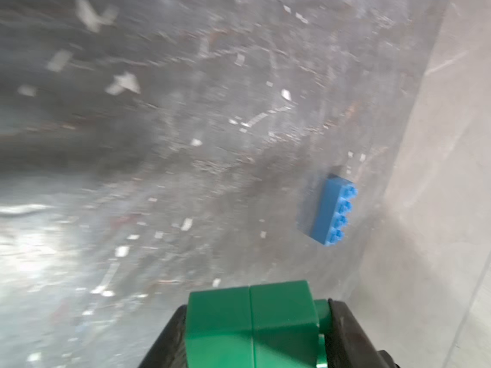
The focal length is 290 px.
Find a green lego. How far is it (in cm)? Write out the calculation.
Position in the image: (246, 341)
Endpoints: (186, 353), (323, 338)
Size in pixels = sqrt((323 - 186)**2 + (353 - 338)**2) = 138 px
True size ~ 3.6 cm
Distance from the camera = focal length * true size / size in pixels = 290 * 3.6 / 138 = 7.6 cm
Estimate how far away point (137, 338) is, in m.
0.16
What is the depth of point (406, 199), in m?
0.56
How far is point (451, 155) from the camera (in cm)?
51.4
